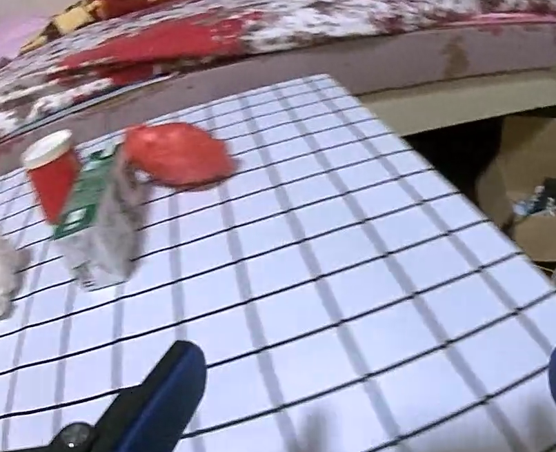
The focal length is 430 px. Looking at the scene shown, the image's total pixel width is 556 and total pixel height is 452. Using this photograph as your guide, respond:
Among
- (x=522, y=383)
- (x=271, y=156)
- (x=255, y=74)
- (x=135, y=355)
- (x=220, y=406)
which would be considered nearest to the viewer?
(x=522, y=383)

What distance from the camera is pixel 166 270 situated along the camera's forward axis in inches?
11.72

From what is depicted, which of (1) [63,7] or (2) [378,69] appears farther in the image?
(1) [63,7]

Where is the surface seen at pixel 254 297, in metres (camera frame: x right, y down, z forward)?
(-0.015, 0.044, 0.259)

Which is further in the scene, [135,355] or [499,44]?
[499,44]

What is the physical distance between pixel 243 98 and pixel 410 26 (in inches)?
12.28

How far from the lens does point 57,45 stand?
913 millimetres

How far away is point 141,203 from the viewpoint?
378 millimetres

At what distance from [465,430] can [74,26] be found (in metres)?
1.432

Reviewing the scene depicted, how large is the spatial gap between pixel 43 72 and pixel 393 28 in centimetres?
55.9

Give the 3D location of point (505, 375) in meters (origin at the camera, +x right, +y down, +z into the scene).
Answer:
(0.108, 0.075, 0.175)

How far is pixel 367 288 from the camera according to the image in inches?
9.59

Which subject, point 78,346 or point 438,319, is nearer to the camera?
point 438,319

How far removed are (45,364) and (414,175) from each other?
31.3 centimetres

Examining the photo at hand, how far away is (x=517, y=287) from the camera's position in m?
0.214

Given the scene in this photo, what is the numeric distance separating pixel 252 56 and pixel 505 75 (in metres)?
0.500

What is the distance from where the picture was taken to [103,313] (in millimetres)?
276

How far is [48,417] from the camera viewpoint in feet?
0.699

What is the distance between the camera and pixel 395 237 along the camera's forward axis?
27.3 cm

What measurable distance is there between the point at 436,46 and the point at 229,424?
668 mm

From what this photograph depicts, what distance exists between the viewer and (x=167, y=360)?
0.104 m

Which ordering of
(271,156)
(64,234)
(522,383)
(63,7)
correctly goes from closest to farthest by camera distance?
(522,383), (64,234), (271,156), (63,7)

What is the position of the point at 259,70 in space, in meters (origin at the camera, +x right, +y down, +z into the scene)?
(-0.035, -0.229, 0.599)
